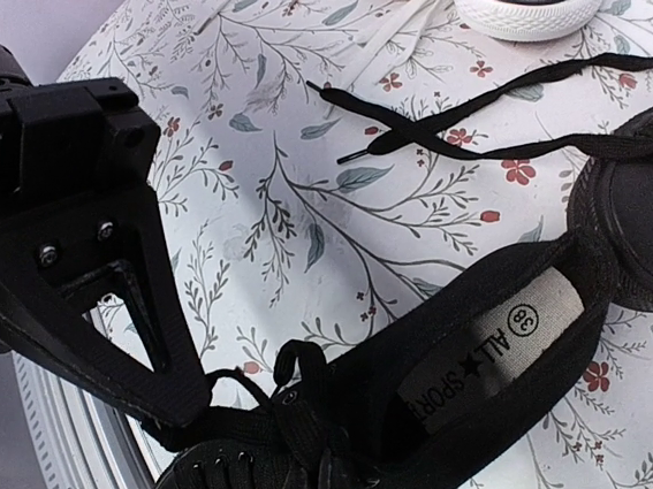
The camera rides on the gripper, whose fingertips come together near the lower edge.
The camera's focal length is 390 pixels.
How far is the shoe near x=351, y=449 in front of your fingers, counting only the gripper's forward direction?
0.5 in.
